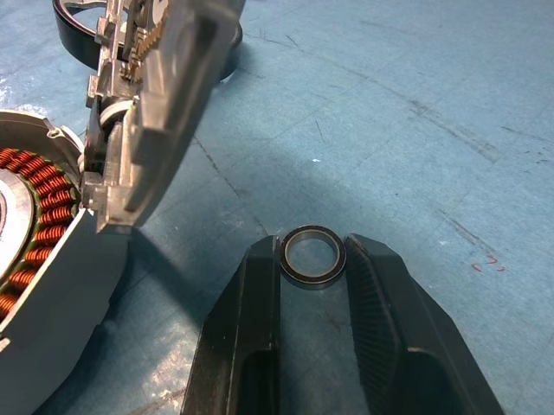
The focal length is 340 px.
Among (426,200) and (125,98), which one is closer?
(125,98)

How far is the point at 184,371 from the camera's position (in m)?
0.087

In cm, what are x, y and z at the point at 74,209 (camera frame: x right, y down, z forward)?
(-5.5, 0.1, 9.4)

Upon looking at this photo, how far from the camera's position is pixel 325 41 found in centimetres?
20.6

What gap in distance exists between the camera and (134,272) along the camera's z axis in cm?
10.6

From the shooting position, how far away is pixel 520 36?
0.201 m

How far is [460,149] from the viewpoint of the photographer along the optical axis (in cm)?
13.9

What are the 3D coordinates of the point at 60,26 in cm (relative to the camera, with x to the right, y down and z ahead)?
(-9.3, -7.9, 14.7)

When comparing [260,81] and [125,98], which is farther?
[260,81]

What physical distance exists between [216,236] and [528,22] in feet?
0.796

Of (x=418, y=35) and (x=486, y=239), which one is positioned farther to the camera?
(x=418, y=35)

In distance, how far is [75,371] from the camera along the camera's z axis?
87 millimetres

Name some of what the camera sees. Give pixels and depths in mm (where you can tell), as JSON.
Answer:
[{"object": "blue mat", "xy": [415, 156], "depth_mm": 137}, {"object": "lid", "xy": [151, 113]}, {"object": "motor housing", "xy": [52, 260], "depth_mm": 69}, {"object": "small dark metal ring", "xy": [312, 256]}]

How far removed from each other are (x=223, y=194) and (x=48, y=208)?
0.055 m

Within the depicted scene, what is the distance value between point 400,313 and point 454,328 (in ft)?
0.038

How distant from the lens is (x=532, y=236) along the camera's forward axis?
11.0cm

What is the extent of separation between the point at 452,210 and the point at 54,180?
13.0 cm

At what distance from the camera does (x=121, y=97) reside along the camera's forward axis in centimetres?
7.9
